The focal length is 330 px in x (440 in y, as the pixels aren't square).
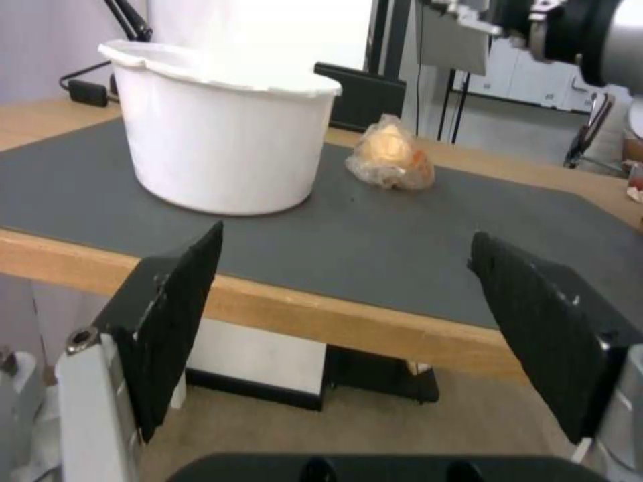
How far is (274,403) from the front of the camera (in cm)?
115.9

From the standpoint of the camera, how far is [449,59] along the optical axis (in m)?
1.83

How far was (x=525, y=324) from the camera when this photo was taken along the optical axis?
10.2 cm

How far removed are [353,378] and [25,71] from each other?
1230 mm

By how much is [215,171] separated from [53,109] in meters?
0.39

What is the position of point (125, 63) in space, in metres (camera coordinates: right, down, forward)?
(-0.151, -0.104, 0.250)

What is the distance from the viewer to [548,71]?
2.59m

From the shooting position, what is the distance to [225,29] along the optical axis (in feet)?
2.61

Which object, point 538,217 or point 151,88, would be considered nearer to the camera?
point 151,88

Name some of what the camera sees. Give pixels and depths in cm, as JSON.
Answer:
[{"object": "dark grey mat", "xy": [374, 247], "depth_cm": 30.4}]

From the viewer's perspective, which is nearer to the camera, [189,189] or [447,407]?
[189,189]

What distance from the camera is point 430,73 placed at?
2.80 m

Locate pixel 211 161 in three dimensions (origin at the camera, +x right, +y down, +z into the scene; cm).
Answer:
(-9.0, -5.1, 27.0)

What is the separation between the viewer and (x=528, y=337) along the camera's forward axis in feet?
0.33

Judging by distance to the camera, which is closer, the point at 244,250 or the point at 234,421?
the point at 244,250

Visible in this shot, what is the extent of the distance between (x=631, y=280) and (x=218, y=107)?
0.42 m

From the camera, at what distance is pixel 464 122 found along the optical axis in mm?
2916

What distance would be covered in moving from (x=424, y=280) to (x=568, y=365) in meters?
0.19
